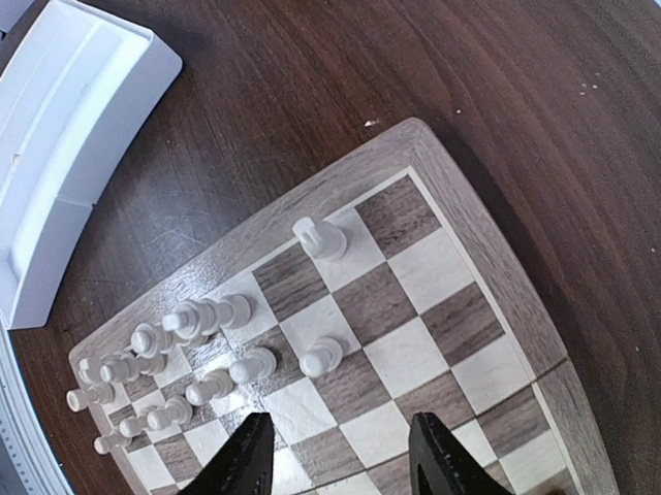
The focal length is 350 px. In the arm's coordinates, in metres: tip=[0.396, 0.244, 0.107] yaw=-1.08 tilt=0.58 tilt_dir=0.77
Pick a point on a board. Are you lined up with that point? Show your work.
Board: pixel (408, 356)
Where the gripper would land: (366, 379)
Gap right in the image ~ 0.020 m
Gap up in the image ~ 0.011 m
Image right, in the arm's axes = (cos(yaw), sin(yaw)) = (cos(-1.08), sin(-1.08)) = (0.471, -0.882)
Image up, in the arm's axes = (-sin(yaw), cos(yaw)) = (0.882, 0.471)
Move = gap right * image right + gap up * image up = 0.020 * (0.471, -0.882) + 0.011 * (0.882, 0.471) = (0.019, -0.012) m
Goal = tip + move = (0.396, 0.244) + (0.019, -0.012) = (0.415, 0.232) m
Distance to move = sqrt(0.019**2 + (-0.012)**2) = 0.022 m
Lined up (within 0.02 m)? 0.022 >= 0.02, so no
